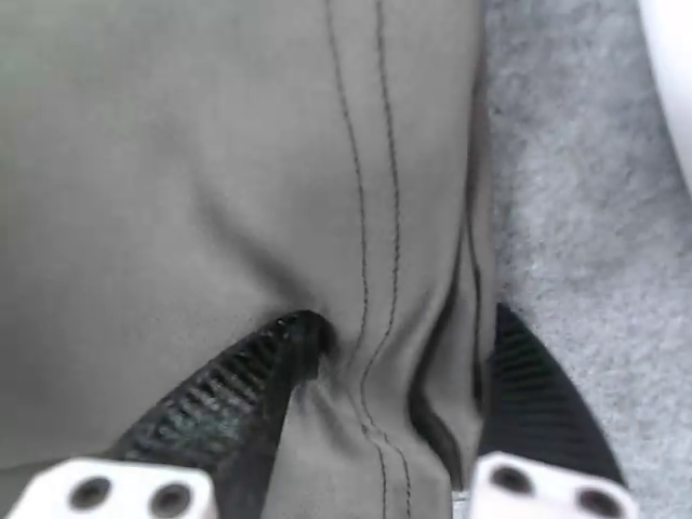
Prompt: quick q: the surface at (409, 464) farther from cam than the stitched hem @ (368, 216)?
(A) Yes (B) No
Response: A

